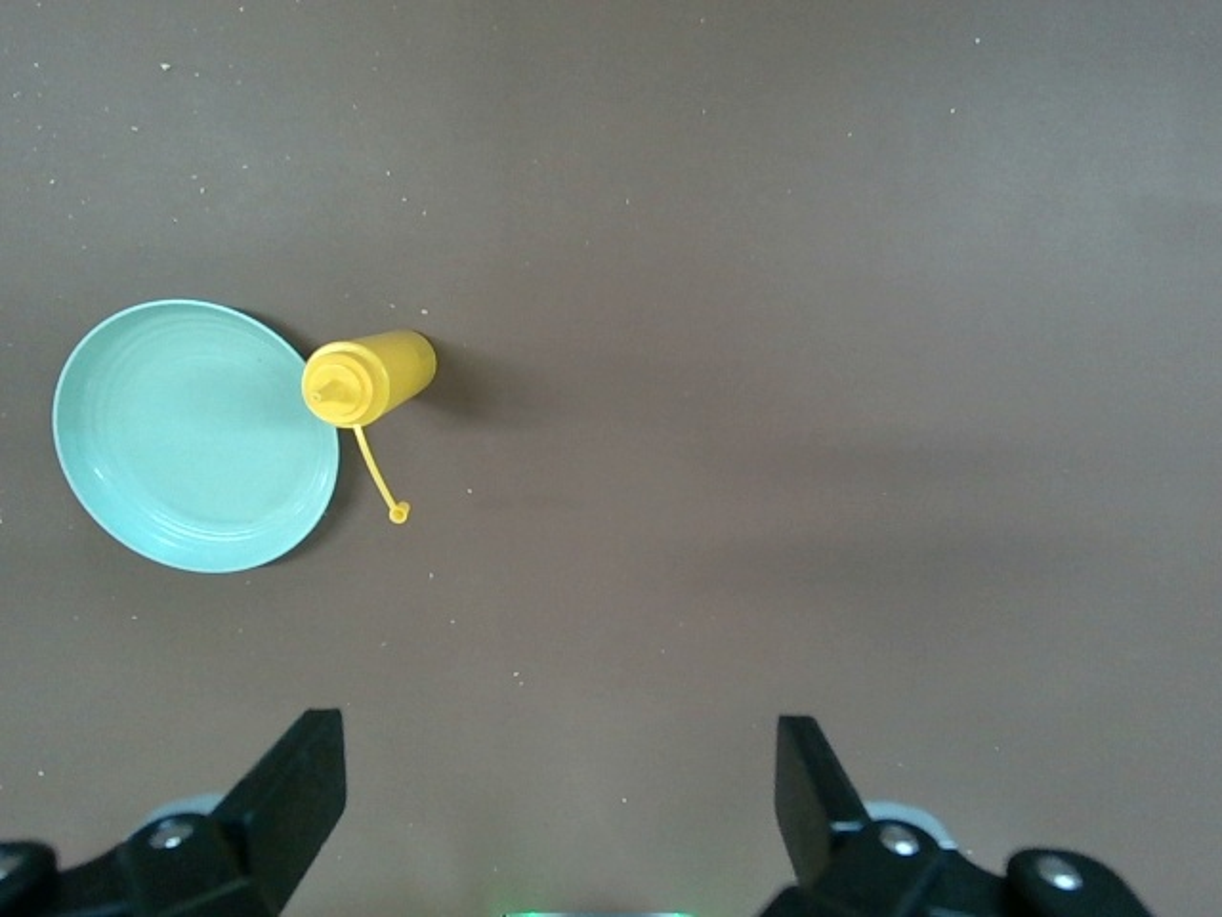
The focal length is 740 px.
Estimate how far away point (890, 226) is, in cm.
52.4
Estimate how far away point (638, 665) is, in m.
0.602
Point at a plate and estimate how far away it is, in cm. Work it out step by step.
Position in the image: (193, 449)
Edges: (132, 308), (254, 566)
Apparent span = sqrt((254 - 132)**2 + (566 - 308)**2) = 285 px
True span ~ 19.7 cm
Depth = focal length * true span / apparent span = 740 * 19.7 / 285 = 51.2 cm
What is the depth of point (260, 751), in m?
0.611
